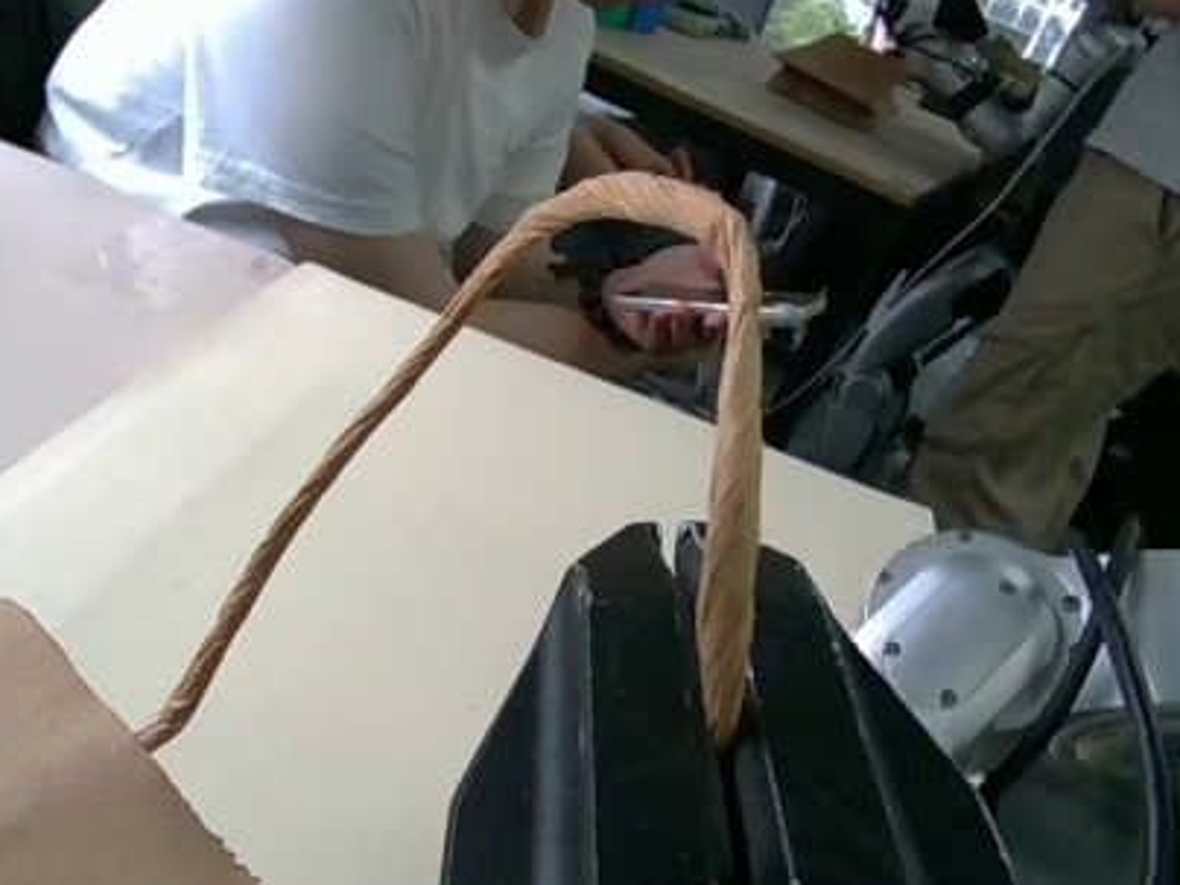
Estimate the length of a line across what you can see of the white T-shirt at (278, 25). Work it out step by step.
Actual size ≈ 40.6 cm
Opposite edges: (84, 29), (592, 20)
Size in pixels = √((592 − 84)² + (29 − 20)²) = 508 px
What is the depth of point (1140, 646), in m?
0.289
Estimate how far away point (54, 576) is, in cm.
37.0
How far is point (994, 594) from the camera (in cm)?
29.8
